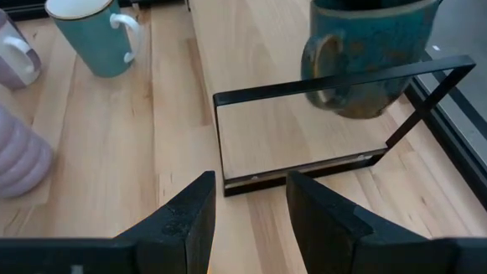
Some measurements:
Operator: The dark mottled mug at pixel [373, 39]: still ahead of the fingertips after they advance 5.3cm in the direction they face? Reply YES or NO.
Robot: YES
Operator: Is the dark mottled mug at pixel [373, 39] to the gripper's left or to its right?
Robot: right
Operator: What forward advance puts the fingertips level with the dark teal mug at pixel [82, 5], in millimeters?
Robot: around 316mm
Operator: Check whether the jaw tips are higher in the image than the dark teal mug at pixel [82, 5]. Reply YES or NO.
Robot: NO
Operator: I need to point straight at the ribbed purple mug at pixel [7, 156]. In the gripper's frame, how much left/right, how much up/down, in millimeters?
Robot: left 255mm, down 72mm
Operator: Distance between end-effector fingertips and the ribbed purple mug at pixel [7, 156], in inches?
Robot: around 12.5in
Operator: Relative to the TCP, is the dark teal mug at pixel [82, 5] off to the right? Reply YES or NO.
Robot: NO
